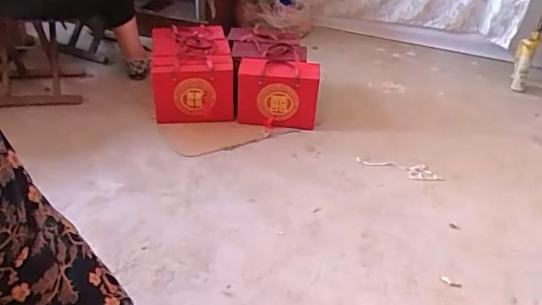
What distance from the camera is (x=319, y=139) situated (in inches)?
60.59

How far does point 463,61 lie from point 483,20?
18.2 cm

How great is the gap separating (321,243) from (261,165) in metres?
0.343

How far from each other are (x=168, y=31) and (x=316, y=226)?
912 millimetres

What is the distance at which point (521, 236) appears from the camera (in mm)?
1219

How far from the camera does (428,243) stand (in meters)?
1.187

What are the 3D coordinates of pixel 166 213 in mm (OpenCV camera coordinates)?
(-269, 156, 1238)

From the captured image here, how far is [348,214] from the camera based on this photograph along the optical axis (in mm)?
1254

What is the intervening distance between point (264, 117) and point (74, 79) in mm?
716

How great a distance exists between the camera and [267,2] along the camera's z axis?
1.973m

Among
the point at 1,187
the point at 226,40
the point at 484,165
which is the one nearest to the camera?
the point at 1,187

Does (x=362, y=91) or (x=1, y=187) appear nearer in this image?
(x=1, y=187)

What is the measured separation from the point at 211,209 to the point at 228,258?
16.6cm

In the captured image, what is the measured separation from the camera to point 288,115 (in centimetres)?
155.9

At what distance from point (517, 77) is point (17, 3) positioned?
69.37 inches

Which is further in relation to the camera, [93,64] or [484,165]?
[93,64]

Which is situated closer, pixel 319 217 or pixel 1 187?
pixel 1 187

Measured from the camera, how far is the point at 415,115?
67.35 inches

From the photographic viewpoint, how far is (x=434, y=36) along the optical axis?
2112 mm

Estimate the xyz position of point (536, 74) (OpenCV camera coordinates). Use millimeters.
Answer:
(1130, -330, 2042)

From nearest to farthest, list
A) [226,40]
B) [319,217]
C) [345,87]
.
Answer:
1. [319,217]
2. [226,40]
3. [345,87]

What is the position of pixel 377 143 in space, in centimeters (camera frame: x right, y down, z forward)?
(34.2, -3.0, 154.4)

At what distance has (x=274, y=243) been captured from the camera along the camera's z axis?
3.824 feet
